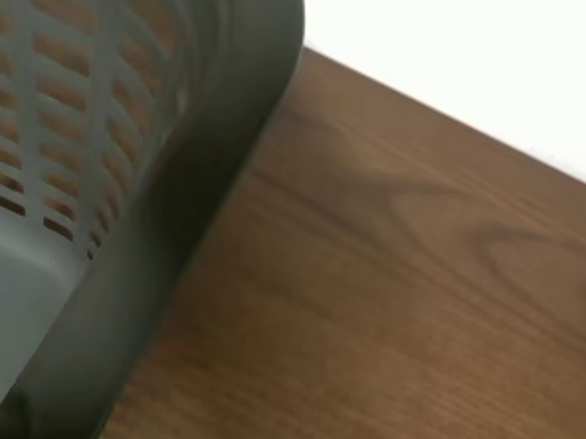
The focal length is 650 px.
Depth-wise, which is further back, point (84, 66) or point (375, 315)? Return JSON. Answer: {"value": "point (375, 315)"}
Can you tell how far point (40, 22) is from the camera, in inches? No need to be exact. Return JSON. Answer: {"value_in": 9}
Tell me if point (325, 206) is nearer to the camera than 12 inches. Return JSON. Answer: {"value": false}
